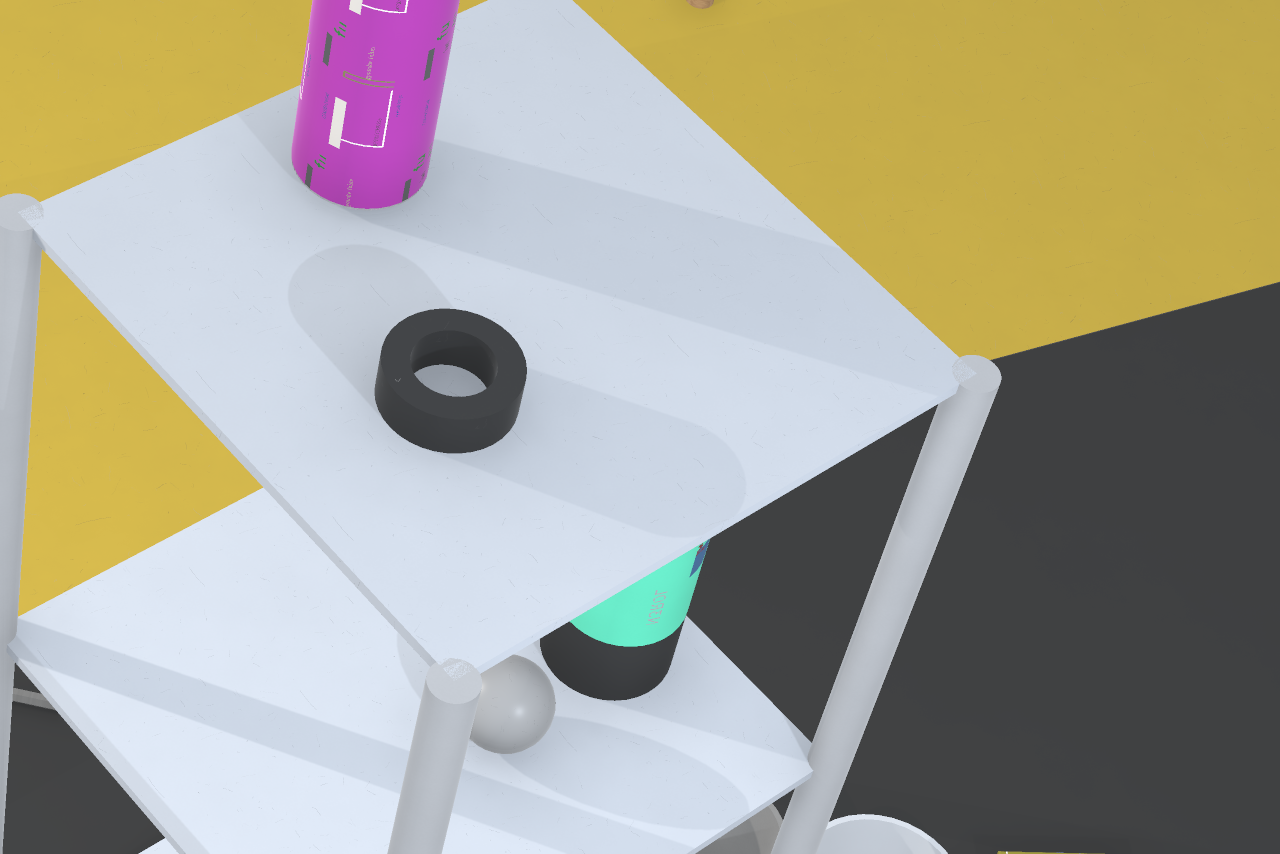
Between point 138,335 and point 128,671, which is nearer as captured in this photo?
point 138,335

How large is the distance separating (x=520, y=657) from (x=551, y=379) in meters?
0.23

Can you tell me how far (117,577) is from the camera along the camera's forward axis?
58.23 inches

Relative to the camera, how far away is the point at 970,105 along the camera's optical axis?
323.3 cm

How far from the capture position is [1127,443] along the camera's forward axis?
2007 millimetres

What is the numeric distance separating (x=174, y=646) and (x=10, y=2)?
5.715ft

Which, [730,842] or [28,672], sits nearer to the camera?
[28,672]

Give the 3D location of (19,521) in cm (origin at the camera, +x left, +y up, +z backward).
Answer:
(25.5, -3.9, -138.6)

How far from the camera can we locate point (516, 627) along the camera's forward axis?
117.2 cm

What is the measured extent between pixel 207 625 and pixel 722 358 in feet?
1.04

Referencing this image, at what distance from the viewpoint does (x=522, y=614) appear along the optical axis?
1176mm

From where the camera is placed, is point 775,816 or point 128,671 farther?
point 775,816

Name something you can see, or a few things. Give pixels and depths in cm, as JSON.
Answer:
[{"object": "ball", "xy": [513, 706], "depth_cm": 142.4}]

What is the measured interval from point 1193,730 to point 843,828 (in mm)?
291

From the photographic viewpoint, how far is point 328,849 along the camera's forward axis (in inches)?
55.39

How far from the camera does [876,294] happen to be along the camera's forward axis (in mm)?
1309

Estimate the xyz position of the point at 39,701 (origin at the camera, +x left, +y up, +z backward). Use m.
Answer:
(0.310, -0.142, -1.742)

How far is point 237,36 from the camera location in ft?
10.22
